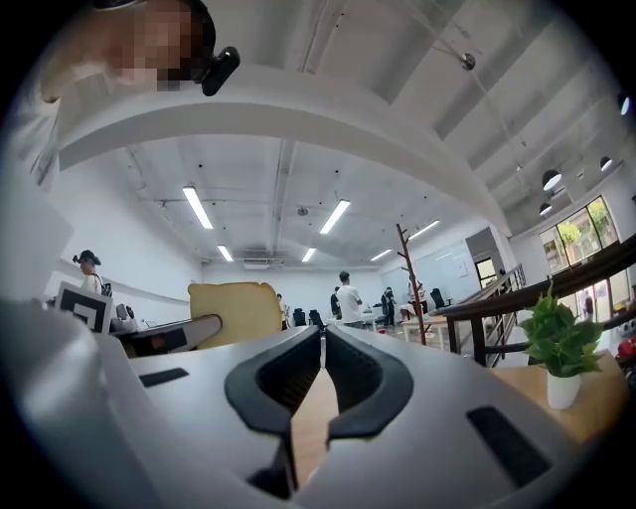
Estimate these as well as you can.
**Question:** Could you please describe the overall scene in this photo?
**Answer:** This is a wide, fisheye view of a bright indoor space with white walls, a high ceiling and long strip lights, seen past a gripper's dark jaws. Several people are standing in the background, and a person with a blurred face leans in at the upper left. A potted plant, a yellowish bread-slice-shaped object and a wooden coat-stand-like pole are also in view.

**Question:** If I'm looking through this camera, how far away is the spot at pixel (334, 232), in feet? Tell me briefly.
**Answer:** The depth is 16.8ft.

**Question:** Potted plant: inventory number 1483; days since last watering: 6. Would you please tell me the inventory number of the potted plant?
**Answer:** It is 1483.

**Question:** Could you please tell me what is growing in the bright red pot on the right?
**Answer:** The pot is actually white, and it holds a leafy green plant.

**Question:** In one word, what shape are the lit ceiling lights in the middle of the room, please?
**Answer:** Rectangular

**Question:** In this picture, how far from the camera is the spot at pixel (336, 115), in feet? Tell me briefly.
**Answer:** I'd estimate 2.6ft.

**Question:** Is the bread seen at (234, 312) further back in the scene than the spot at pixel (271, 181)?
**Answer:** No.

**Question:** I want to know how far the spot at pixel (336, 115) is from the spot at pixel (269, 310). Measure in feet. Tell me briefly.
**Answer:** Roughly 3.8ft in a straight line.

